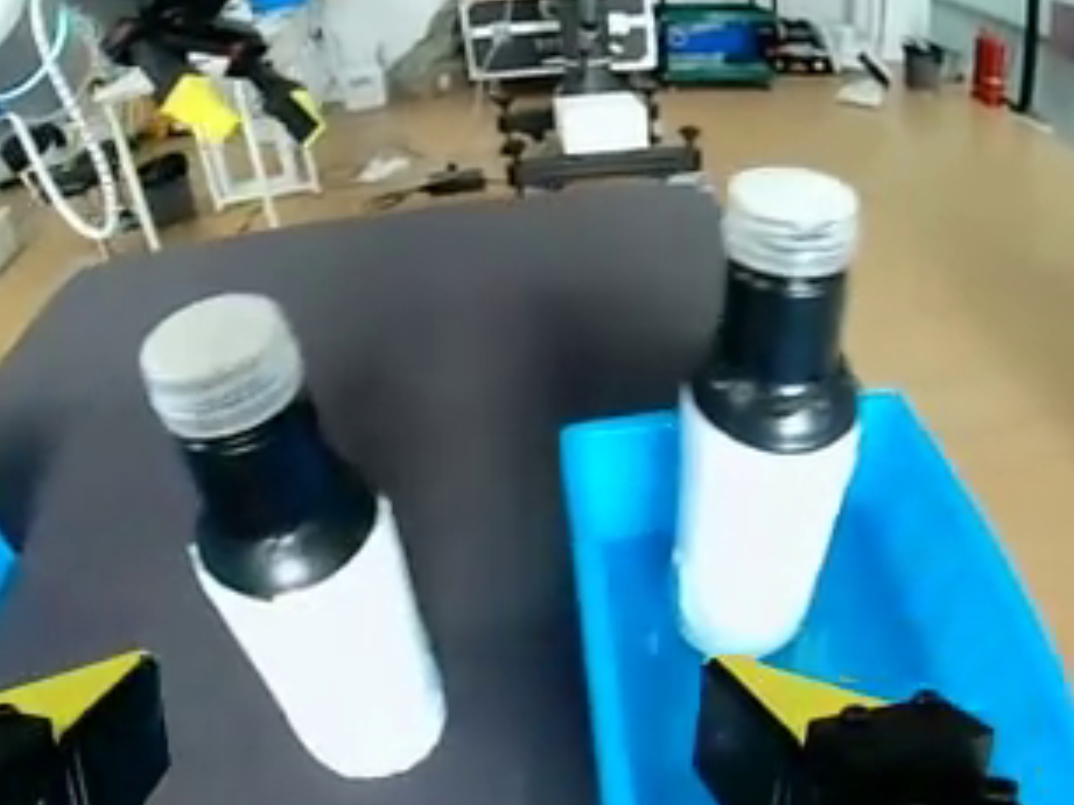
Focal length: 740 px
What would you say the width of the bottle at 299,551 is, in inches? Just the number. 2.4
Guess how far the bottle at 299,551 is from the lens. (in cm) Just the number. 20.3
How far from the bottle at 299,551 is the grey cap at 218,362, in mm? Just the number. 61
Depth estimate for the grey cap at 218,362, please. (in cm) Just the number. 17.2
